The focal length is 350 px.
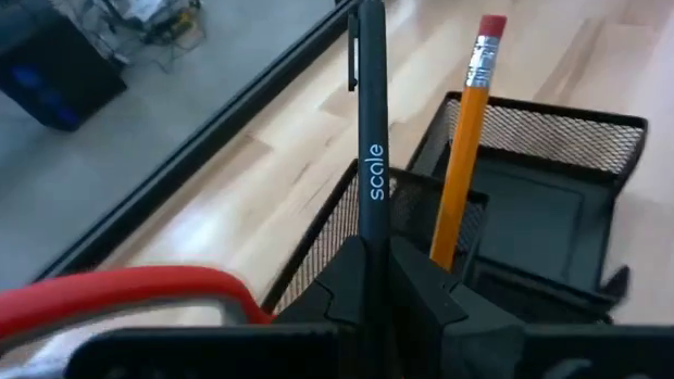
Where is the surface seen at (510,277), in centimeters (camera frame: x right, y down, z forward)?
(9.5, 4.8, 18.9)

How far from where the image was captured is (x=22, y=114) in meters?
2.413

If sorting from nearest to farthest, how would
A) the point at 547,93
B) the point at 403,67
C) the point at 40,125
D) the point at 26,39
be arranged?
the point at 547,93 → the point at 403,67 → the point at 26,39 → the point at 40,125

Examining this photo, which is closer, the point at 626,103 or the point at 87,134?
the point at 626,103

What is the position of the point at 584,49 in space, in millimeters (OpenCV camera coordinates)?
(212, -120, 296)

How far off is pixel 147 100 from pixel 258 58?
0.734 metres

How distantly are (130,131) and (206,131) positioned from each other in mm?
2021

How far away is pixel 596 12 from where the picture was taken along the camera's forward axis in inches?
12.65

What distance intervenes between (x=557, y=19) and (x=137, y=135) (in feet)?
6.978

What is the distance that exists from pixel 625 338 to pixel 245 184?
28.1cm

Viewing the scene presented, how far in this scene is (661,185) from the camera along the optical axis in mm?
208

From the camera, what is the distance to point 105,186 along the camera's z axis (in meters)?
1.779

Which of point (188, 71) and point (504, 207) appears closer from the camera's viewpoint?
point (504, 207)

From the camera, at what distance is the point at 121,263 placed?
275 millimetres

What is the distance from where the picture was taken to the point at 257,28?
94.10 inches

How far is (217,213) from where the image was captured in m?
0.282

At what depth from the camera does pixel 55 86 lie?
2049mm

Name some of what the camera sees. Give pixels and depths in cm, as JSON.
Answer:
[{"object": "dark pen", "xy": [369, 177], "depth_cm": 10.2}]
